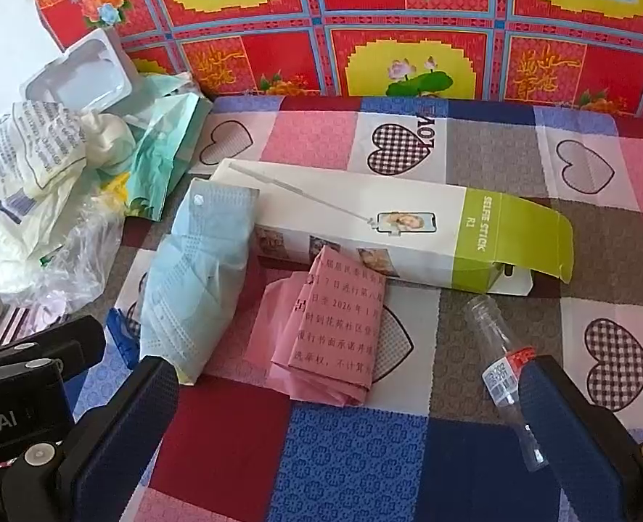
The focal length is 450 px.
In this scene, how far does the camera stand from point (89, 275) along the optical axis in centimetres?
28.4

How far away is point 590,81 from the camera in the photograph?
0.301 metres

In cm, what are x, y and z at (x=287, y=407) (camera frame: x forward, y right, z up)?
(23.7, -1.9, -8.1)

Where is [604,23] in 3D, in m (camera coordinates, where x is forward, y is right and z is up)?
(0.255, 0.214, 0.179)

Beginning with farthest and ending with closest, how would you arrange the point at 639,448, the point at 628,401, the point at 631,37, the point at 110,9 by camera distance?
the point at 110,9, the point at 631,37, the point at 628,401, the point at 639,448

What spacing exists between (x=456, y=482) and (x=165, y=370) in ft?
0.529

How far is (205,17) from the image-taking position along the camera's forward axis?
33.8 centimetres

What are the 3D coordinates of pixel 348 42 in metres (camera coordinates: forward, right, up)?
(0.336, 0.021, 0.179)

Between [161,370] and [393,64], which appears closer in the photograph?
[161,370]

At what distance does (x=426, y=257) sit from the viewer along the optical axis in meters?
0.236

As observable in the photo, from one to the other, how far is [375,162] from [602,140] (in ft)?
0.613

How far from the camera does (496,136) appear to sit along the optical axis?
318mm

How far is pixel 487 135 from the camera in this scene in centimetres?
32.1

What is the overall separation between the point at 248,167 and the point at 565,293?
0.216 m

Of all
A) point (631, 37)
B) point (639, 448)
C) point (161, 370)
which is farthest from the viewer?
point (631, 37)

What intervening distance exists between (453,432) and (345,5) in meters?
0.306

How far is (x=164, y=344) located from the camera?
0.244m

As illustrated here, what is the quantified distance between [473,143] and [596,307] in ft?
0.512

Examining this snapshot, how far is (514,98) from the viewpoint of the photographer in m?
0.340

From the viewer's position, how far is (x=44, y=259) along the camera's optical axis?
0.303 metres

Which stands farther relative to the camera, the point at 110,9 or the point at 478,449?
the point at 110,9

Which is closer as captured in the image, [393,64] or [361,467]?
[361,467]

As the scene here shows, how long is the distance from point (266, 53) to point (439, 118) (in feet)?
0.531
